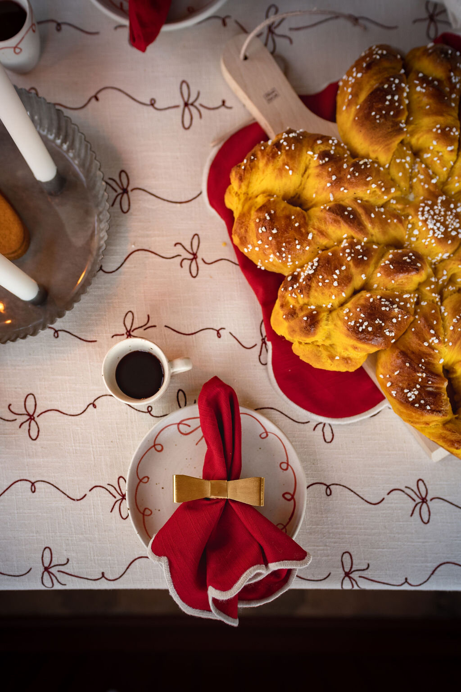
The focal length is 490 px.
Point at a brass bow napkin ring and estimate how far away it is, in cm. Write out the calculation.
Pixel: (218, 489)
Edges: (173, 487), (263, 491)
Size in the image = √((263 − 173)² + (491 − 487)²) = 90 px
Physical size ≈ 8.3 cm
Distance from the camera = focal length × physical size ÷ size in the image = 490 × 8.3 ÷ 90 = 45.2 cm
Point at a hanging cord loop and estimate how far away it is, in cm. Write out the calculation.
Pixel: (298, 13)
Edges: (248, 34), (353, 15)
Size in the image = √((353 − 248)² + (34 − 15)²) = 107 px
Physical size ≈ 11.3 cm
Distance from the camera = focal length × physical size ÷ size in the image = 490 × 11.3 ÷ 107 = 51.7 cm
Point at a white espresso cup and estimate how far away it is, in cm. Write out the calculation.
Pixel: (142, 347)
Edges: (102, 370), (192, 365)
Size in the image = √((192 − 102)² + (370 − 365)²) = 90 px
Physical size ≈ 8.6 cm
Distance from the camera = focal length × physical size ÷ size in the image = 490 × 8.6 ÷ 90 = 46.8 cm
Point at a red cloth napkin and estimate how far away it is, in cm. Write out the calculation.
Pixel: (223, 530)
Edges: (214, 377), (228, 622)
Size in the image = √((228 − 214)² + (622 − 377)²) = 245 px
Physical size ≈ 21.9 cm
Distance from the camera = focal length × physical size ÷ size in the image = 490 × 21.9 ÷ 245 = 43.8 cm
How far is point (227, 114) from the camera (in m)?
0.55
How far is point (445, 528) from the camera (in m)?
0.51
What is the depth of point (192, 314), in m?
0.52
